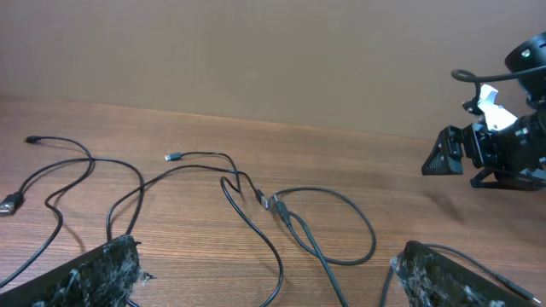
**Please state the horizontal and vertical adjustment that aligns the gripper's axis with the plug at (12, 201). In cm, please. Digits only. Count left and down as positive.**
[+29.4, +11.2]

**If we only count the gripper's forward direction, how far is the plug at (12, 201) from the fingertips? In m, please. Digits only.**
0.183

